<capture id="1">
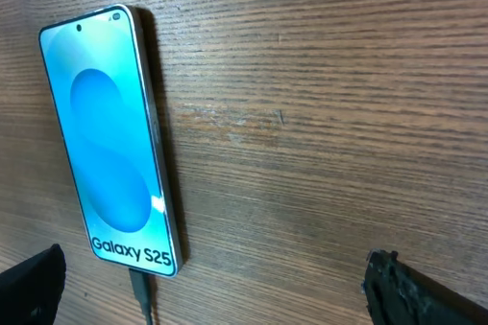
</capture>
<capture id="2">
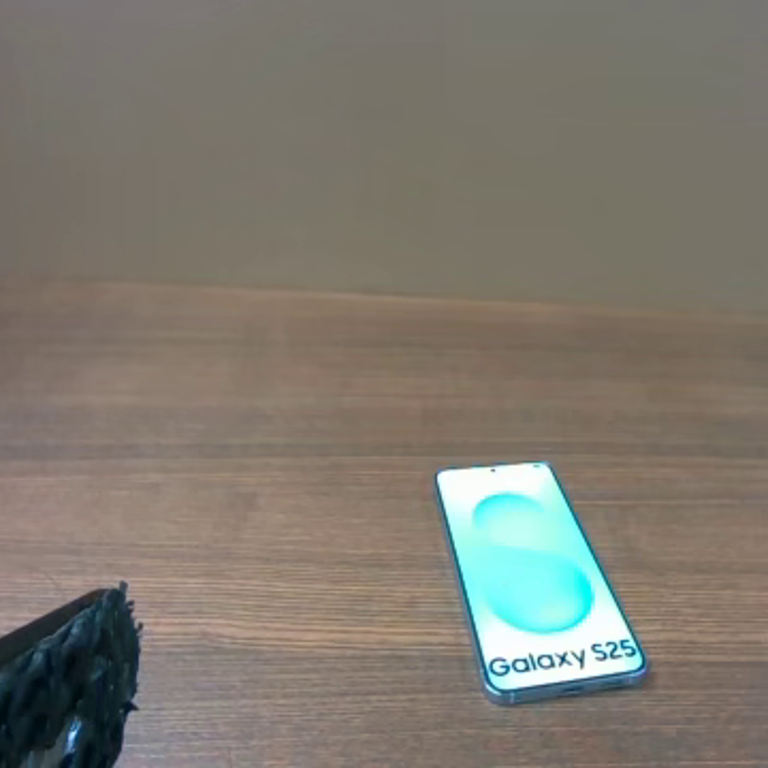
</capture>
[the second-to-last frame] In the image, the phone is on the left.
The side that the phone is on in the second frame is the right.
